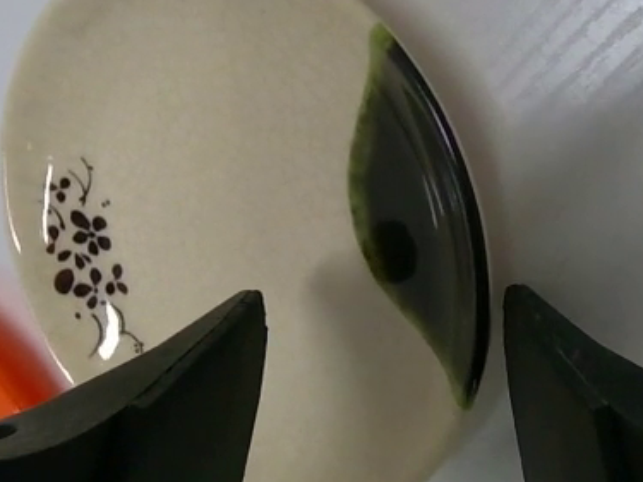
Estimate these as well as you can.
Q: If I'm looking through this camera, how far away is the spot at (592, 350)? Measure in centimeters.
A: 9.8 centimeters.
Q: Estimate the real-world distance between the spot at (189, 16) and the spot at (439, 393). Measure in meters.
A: 0.110 meters.
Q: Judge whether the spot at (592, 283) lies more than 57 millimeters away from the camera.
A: Yes.
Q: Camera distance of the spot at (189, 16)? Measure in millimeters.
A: 170 millimeters.
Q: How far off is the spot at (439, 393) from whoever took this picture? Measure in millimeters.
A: 162 millimeters.
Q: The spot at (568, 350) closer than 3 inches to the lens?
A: No.
